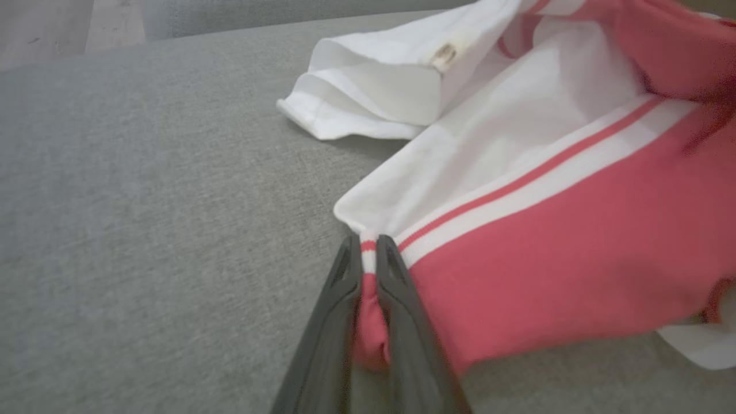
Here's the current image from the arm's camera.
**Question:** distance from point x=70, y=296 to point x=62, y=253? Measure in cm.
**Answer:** I'd say 1.8 centimeters.

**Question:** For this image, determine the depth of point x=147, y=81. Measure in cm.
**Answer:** Roughly 15.4 centimeters from the viewpoint.

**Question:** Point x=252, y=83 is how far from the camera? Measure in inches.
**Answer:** Depth: 6.3 inches.

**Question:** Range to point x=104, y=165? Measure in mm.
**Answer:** Its depth is about 115 millimeters.

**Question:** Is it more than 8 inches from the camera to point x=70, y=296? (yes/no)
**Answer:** No.

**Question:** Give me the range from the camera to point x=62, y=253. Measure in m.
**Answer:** 0.093 meters, roughly.

